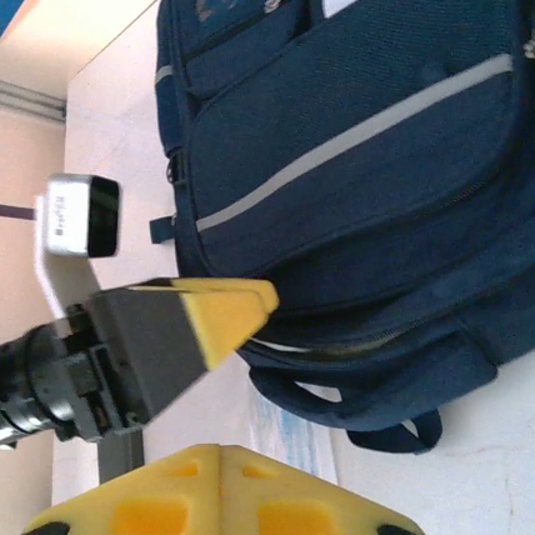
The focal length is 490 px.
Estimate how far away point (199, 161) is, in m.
0.392
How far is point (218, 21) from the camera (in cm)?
40.6
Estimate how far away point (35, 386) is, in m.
0.254
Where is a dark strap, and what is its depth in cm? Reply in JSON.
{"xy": [396, 439], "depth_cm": 30.4}
